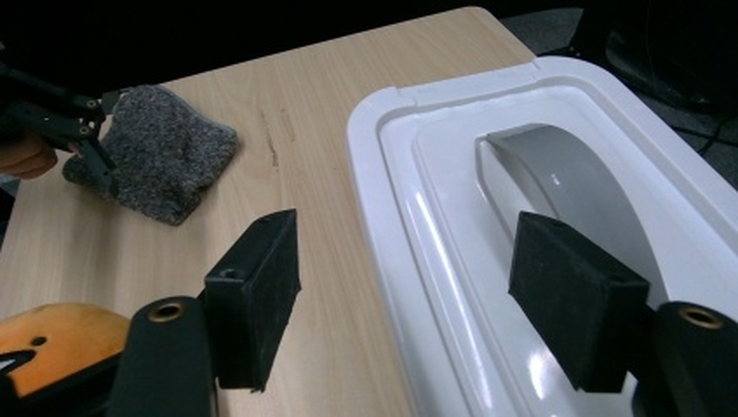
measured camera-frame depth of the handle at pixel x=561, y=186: 143 mm
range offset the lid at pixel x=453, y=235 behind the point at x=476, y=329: 25 mm
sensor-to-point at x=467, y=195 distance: 191 mm
